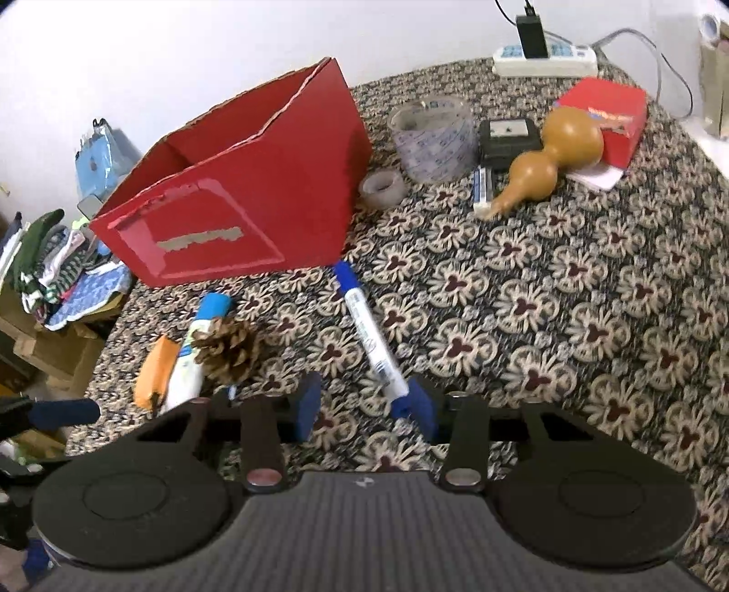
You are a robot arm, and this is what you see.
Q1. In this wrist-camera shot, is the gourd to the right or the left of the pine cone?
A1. right

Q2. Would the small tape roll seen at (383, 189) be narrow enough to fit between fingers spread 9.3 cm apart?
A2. yes

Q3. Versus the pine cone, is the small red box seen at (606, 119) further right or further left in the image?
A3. right

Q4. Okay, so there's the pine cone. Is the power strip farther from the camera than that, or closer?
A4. farther

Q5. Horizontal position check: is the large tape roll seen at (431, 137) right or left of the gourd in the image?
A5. left

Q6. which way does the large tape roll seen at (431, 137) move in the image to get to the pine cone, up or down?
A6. down

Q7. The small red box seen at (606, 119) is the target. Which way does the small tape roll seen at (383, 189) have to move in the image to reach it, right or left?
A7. right

